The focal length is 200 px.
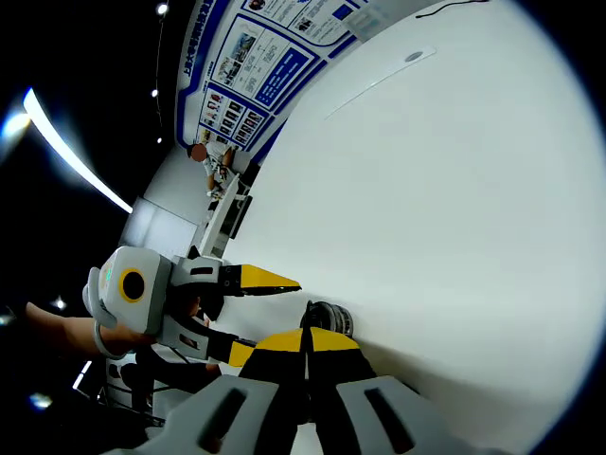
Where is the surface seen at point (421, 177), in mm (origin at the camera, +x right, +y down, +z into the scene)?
(92, -45, 136)

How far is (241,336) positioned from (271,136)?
3.15 meters

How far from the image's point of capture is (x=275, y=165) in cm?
58.1

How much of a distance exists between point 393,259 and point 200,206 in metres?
4.48

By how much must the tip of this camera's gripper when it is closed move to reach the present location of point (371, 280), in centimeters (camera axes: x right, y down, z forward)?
(4.4, -2.8, 1.5)

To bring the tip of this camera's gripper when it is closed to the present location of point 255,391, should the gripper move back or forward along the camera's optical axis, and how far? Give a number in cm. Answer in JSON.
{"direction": "back", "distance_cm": 7.9}

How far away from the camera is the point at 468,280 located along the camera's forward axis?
8.1cm

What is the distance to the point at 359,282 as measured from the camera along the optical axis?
149mm

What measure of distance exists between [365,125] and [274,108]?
8.605 ft

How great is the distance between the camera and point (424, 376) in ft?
0.24

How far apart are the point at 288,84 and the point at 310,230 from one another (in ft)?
7.91

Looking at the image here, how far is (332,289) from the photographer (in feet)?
0.56

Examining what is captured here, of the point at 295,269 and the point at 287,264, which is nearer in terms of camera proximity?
the point at 295,269

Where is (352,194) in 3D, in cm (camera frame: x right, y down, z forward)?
(4.8, -4.1, 20.4)

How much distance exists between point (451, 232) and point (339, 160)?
19.4cm

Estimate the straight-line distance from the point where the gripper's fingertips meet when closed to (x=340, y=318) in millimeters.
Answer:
20

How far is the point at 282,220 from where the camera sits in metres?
0.34

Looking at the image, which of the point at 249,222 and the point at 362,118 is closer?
the point at 362,118

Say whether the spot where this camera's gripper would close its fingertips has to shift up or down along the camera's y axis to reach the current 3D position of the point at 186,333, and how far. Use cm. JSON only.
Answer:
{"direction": "down", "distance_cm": 2.5}

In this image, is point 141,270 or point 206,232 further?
point 206,232

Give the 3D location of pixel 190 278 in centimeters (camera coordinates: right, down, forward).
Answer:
(-10.3, 3.9, 15.4)

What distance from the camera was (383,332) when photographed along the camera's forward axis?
0.11 metres

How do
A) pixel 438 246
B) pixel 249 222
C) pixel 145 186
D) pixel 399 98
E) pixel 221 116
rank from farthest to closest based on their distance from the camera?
pixel 145 186
pixel 221 116
pixel 249 222
pixel 399 98
pixel 438 246

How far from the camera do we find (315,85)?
0.78m

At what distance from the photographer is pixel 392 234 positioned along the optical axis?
0.465ft

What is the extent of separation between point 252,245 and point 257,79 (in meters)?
2.43

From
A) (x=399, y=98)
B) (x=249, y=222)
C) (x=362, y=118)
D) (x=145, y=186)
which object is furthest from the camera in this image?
(x=145, y=186)
